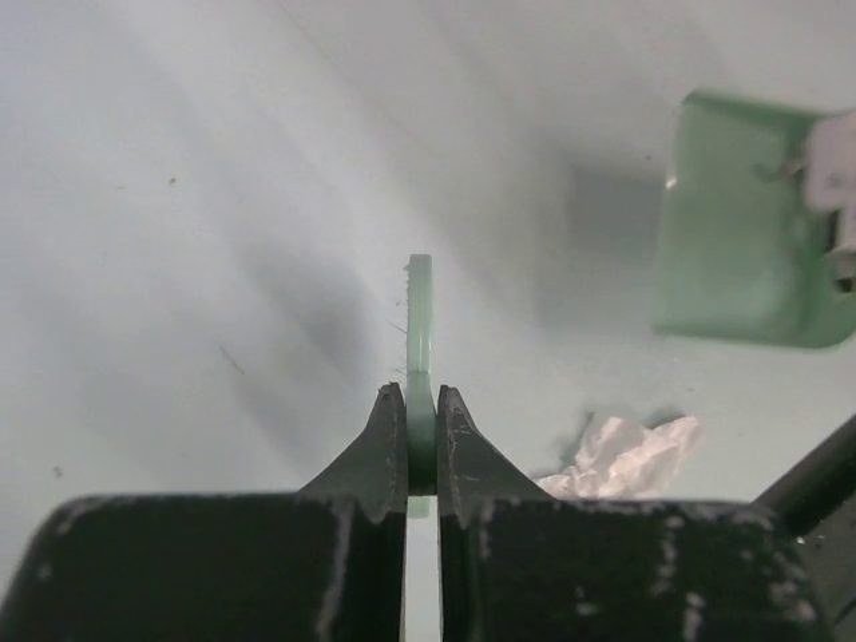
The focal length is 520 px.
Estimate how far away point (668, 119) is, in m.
0.390
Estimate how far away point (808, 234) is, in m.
0.320
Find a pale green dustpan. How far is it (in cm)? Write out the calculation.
Pixel: (744, 266)
Edge pixels: (751, 340), (776, 106)
Apparent size = √((776 − 751)² + (340 − 106)²) = 235 px
Real size ≈ 13.6 cm
Depth = focal length × real size / apparent size = 520 × 13.6 / 235 = 30.1 cm
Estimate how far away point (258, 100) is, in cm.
37.1
